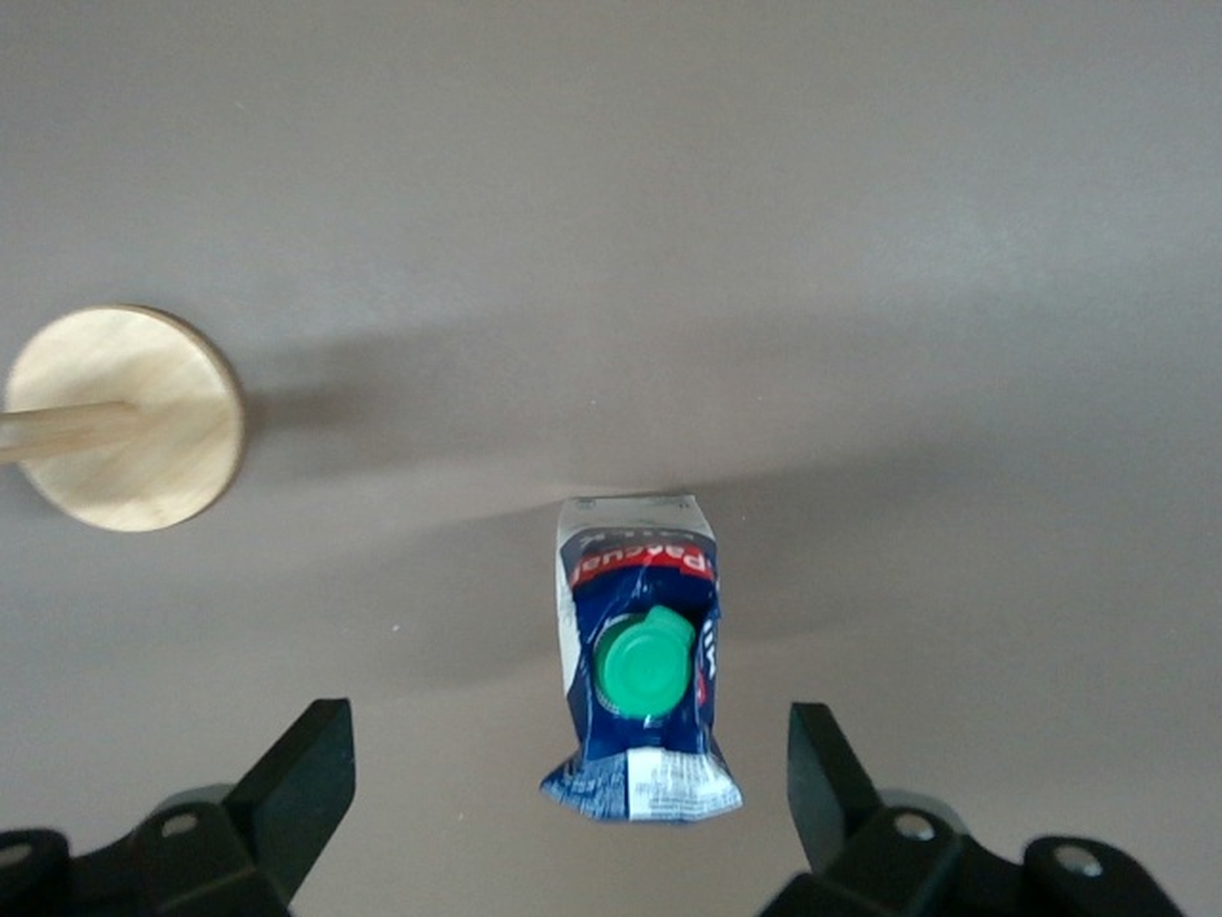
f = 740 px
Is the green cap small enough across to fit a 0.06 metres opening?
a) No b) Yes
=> b
